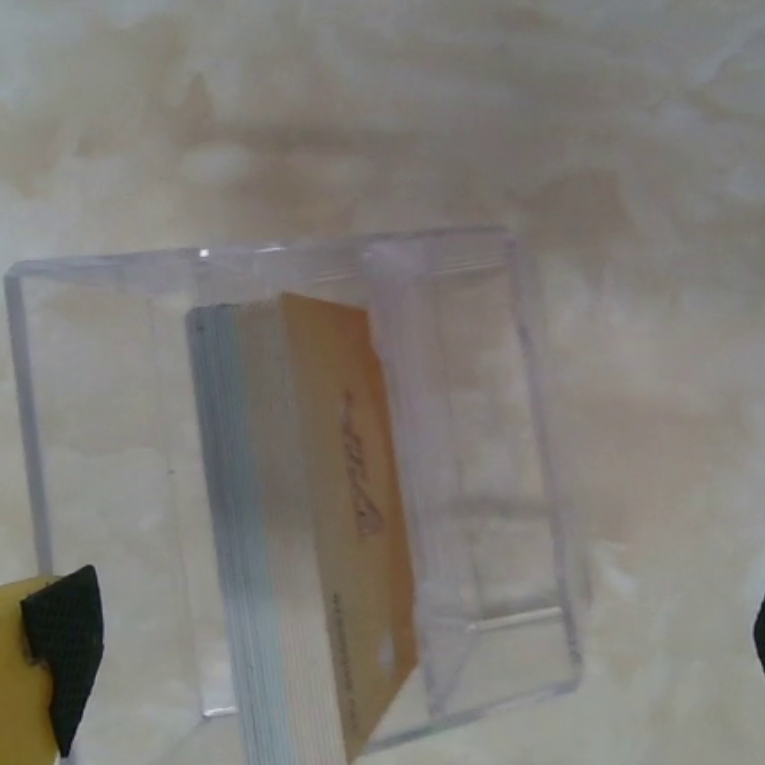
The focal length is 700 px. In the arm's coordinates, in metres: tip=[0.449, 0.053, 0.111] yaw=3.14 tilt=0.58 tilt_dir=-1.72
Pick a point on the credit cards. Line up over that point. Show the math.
Credit cards: pixel (324, 500)
Spot straight below the gripper: (395, 534)
Gap right in the image: about -0.015 m
Gap up in the image: about 0.012 m
Image right, in the arm's axes = (cos(yaw), sin(yaw)) = (cos(3.14), sin(3.14)) = (-1.000, 0.002)
Image up, in the arm's axes = (-sin(yaw), cos(yaw)) = (-0.002, -1.000)
Move = gap right * image right + gap up * image up = -0.015 * (-1.000, 0.002) + 0.012 * (-0.002, -1.000) = (0.015, -0.012) m
Target = tip + move = (0.449, 0.053) + (0.015, -0.012) = (0.464, 0.041) m
Distance to move = sqrt(0.015^2 + (-0.012)^2) = 0.019 m
Lined up before moving (within 0.02 m)? 0.019 < 0.02, so yes
